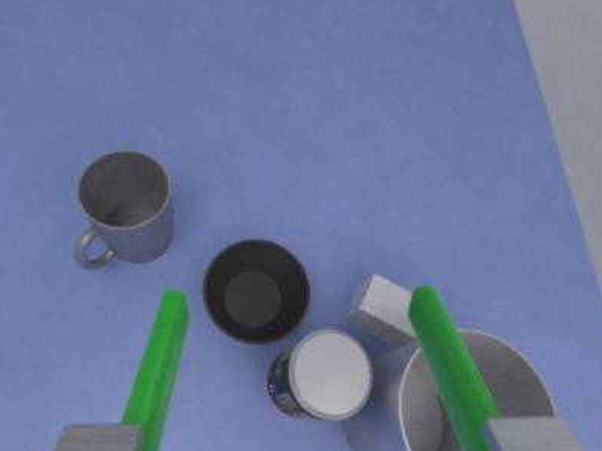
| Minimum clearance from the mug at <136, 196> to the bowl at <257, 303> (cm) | 5.2 |
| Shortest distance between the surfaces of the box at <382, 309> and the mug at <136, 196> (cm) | 20.4 |
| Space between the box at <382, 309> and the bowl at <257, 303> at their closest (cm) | 4.8 |
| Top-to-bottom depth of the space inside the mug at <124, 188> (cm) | 10.0 |
